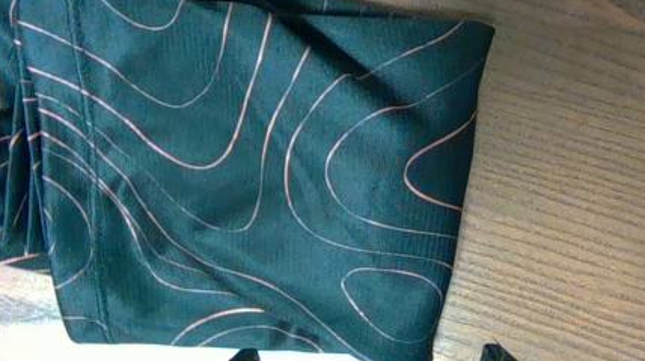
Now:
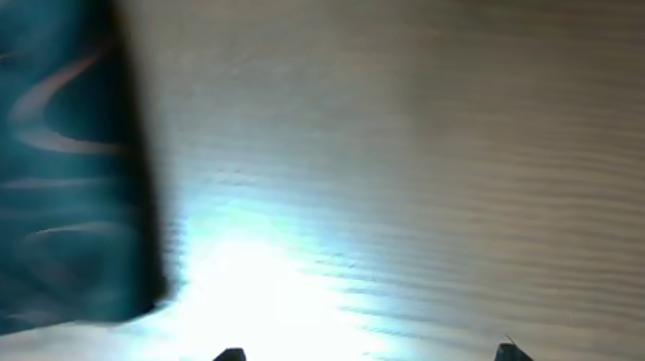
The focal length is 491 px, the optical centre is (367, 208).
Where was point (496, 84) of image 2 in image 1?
[637, 148]
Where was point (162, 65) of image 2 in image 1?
hidden
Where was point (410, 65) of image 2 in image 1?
[561, 115]
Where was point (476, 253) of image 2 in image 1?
[584, 305]
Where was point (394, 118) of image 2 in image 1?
[534, 161]
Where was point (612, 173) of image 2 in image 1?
out of view
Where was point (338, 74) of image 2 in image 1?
[491, 110]
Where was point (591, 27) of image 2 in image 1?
out of view
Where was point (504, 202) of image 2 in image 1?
[621, 261]
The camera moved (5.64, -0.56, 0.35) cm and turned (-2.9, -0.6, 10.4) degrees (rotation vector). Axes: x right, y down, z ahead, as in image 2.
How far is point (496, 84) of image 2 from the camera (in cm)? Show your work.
In image 1: (637, 148)
Lens distortion: small
Corrected for the turn = (637, 148) rotated by (2.9, 0.6, -10.4) degrees = (629, 73)
Disparity in x = 629 - 496 = 133 px
Pixels from centre = 629 - 367 = 262 px
Depth = (focal length * move right - pixels from centre * move ahead) / disparity = (491 * 5.64 - 262 * 0.35) / 133 = (2769.24 - 91.7) / 133 = 2677.54 / 133 = 20.1 cm
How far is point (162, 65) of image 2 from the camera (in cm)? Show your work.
In image 1: hidden, so can't triangulate
Estimated depth ≈ 19.6 cm
